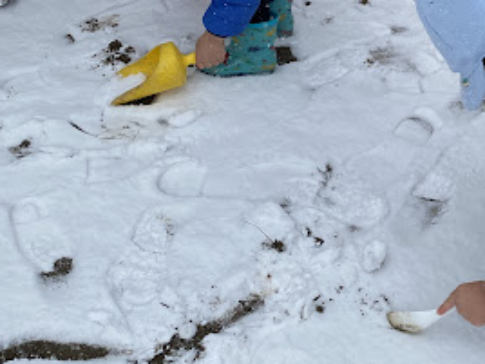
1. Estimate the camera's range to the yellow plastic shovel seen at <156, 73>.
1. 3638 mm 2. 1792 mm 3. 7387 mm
2. 1792 mm
